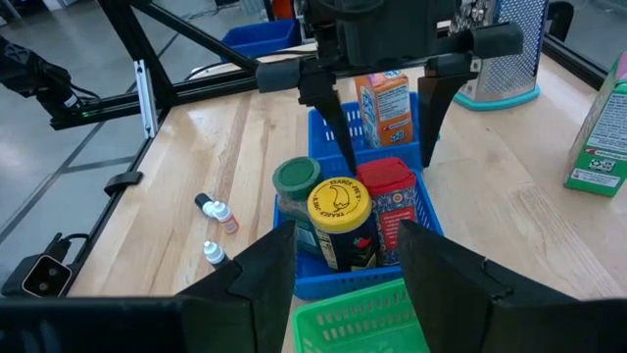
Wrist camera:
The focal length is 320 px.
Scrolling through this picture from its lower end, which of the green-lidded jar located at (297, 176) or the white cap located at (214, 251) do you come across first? The white cap.
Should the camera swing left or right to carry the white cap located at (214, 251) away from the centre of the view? Right.
